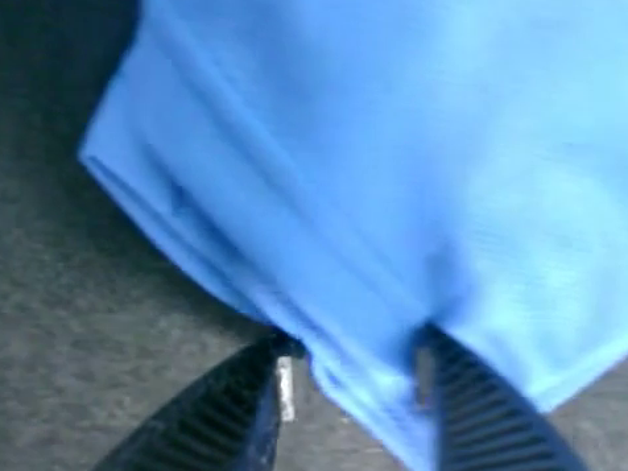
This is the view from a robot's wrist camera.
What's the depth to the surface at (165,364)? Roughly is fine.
5 inches

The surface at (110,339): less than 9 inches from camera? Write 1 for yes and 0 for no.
1

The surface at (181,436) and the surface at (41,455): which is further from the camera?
the surface at (41,455)

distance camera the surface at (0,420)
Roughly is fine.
5 inches

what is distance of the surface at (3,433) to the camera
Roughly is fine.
5 inches

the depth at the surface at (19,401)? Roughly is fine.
5 inches

